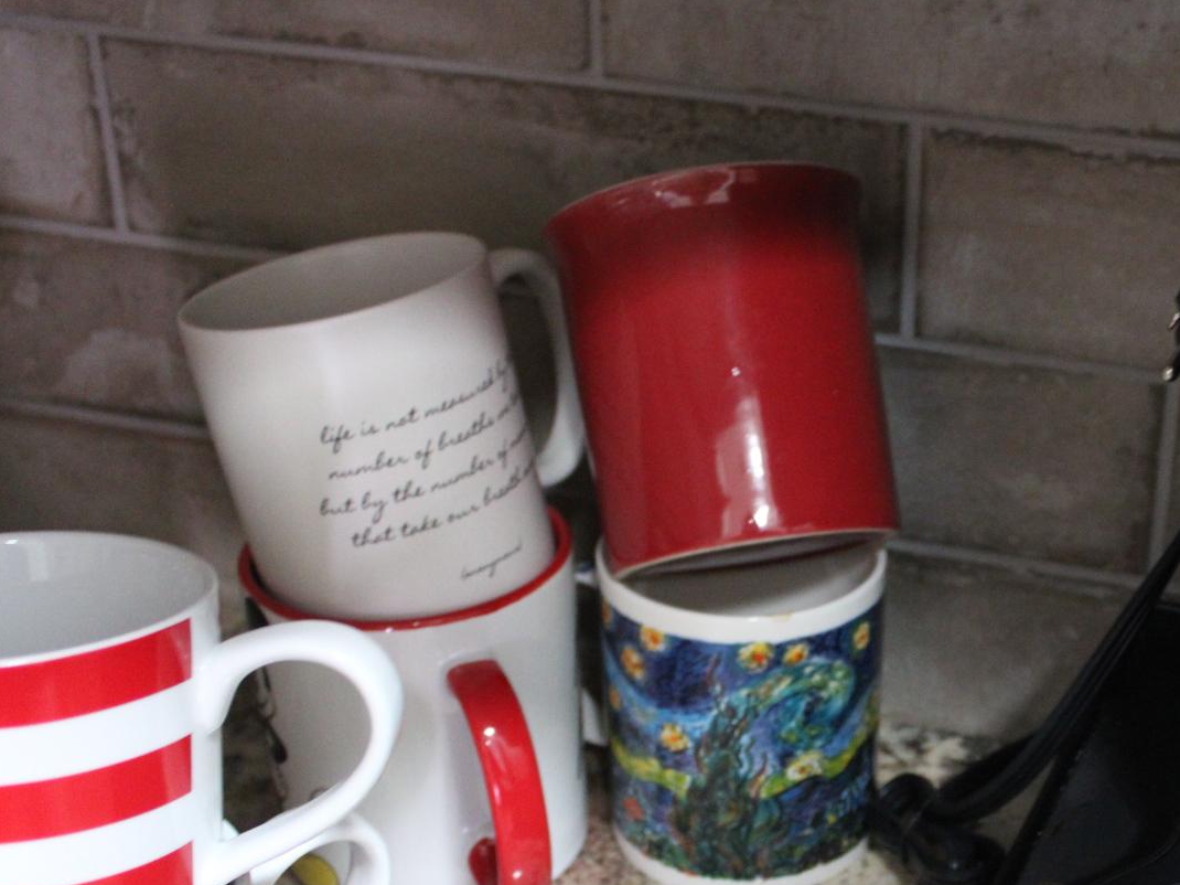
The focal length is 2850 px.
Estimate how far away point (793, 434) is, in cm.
71.8
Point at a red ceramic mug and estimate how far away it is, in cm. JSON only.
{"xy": [728, 363], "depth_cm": 71.0}
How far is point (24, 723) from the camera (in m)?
0.587
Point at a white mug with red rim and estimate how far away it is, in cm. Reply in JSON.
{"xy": [457, 744], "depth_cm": 73.7}
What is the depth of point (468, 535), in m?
0.726
